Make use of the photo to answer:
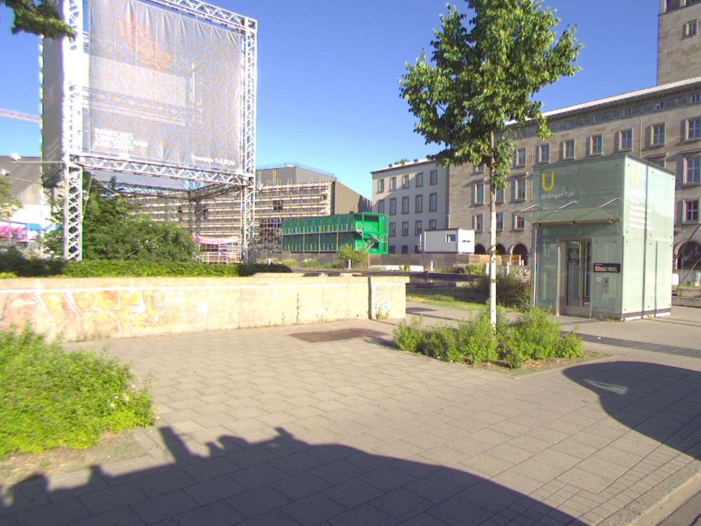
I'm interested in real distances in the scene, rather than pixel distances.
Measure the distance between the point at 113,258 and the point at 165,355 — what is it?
7697mm

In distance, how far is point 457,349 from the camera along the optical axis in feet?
23.3

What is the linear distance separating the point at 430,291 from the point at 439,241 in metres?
45.0

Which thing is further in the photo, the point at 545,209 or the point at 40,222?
the point at 40,222

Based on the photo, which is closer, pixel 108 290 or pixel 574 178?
pixel 108 290

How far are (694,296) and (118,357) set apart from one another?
18.8m

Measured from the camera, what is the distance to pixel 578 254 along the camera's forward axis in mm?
14838

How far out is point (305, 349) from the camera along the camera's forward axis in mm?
7654

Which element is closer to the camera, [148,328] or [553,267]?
[148,328]

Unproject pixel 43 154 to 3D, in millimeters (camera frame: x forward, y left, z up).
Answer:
(17602, 9817, 3360)

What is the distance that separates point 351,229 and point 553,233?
61.0 meters

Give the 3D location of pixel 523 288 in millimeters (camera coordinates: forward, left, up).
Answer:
(19919, -6958, -981)

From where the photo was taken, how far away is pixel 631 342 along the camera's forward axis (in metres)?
8.89

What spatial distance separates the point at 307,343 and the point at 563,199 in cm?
937

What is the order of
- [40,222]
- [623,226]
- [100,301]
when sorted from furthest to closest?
[40,222], [623,226], [100,301]

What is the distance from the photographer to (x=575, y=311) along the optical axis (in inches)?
559

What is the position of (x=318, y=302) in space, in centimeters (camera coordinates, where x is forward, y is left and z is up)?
(1069, 64, -79)

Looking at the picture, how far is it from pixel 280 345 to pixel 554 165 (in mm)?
10119

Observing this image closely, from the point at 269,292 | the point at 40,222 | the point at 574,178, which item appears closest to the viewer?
the point at 269,292

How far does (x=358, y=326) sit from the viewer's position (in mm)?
9958

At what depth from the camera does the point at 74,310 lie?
8170 millimetres

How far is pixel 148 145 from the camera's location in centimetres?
1518

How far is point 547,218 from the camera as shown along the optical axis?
14.4m
